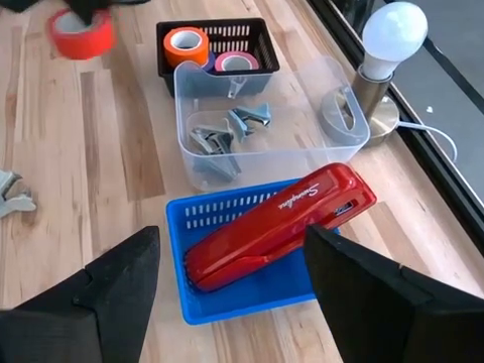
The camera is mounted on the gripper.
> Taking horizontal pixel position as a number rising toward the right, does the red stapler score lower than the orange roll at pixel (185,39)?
no
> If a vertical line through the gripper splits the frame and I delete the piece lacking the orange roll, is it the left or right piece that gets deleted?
right
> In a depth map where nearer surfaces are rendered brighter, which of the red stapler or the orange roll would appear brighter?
the red stapler
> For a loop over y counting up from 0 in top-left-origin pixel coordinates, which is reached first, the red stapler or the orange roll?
the orange roll
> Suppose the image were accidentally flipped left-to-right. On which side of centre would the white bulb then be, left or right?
left
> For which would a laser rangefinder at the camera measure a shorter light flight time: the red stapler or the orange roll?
the red stapler
